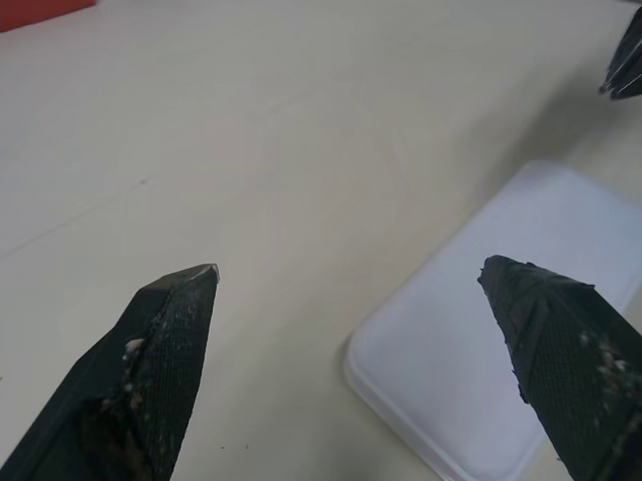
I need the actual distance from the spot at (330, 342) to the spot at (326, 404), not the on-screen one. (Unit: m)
0.030 m
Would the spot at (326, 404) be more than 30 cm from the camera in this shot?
no
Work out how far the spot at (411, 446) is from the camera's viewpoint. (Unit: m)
0.173 m
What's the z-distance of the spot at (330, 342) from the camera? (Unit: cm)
20.0 cm
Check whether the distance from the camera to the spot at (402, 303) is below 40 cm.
yes
